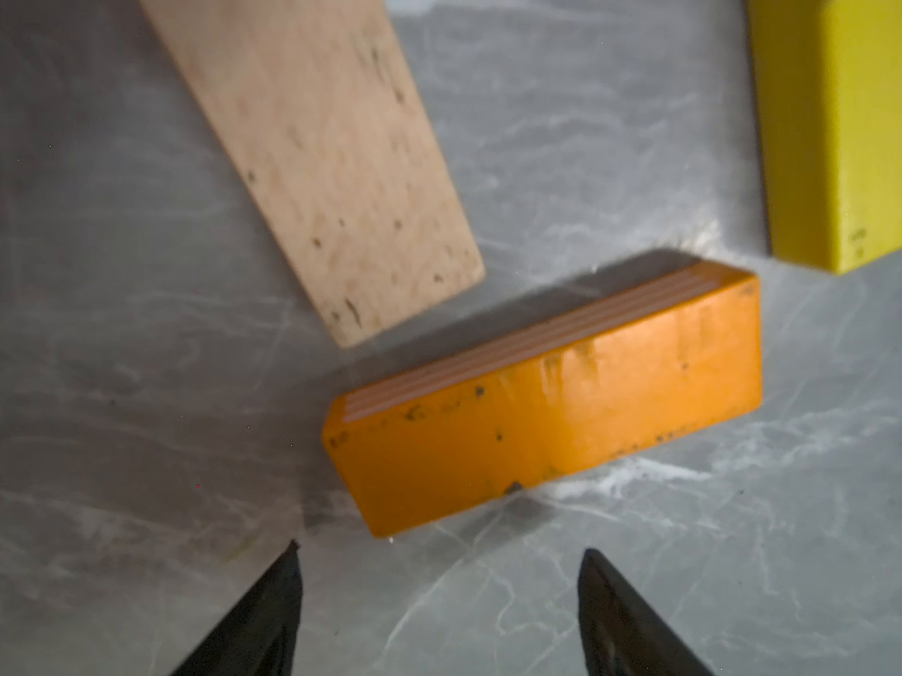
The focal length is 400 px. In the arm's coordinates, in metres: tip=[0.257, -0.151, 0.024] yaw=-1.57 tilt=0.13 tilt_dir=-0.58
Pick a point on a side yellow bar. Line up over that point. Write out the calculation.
Side yellow bar: pixel (883, 79)
Going straight down, the gripper lands at: (440, 535)
Gap right in the picture ≈ 0.071 m
Gap up in the picture ≈ 0.095 m
Picture right, in the arm's axes = (cos(yaw), sin(yaw)) = (cos(-1.57), sin(-1.57)) = (0.001, -1.000)
Picture up, in the arm's axes = (-sin(yaw), cos(yaw)) = (1.000, 0.001)
Move = gap right × picture right + gap up × picture up = 0.071 × (0.001, -1.000) + 0.095 × (1.000, 0.001) = (0.095, -0.071) m
New position = tip + move = (0.257, -0.151) + (0.095, -0.071) = (0.352, -0.222) m
Length of the move = √(0.095² + (-0.071)²) = 0.119 m
Lined up before the move (within 0.02 m)? 0.119 ≥ 0.02, so no
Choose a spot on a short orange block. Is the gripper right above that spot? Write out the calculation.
Short orange block: pixel (642, 367)
Going straight down, the gripper lands at: (440, 535)
Gap right in the picture ≈ 0.039 m
Gap up in the picture ≈ 0.050 m
Picture right, in the arm's axes = (cos(yaw), sin(yaw)) = (cos(-1.57), sin(-1.57)) = (0.001, -1.000)
Picture up, in the arm's axes = (-sin(yaw), cos(yaw)) = (1.000, 0.001)
Move = gap right × picture right + gap up × picture up = 0.039 × (0.001, -1.000) + 0.050 × (1.000, 0.001) = (0.050, -0.039) m
New position = tip + move = (0.257, -0.151) + (0.050, -0.039) = (0.307, -0.190) m
Length of the move = √(0.050² + (-0.039)²) = 0.063 m
Lined up (within 0.02 m)? 0.063 ≥ 0.02, so no
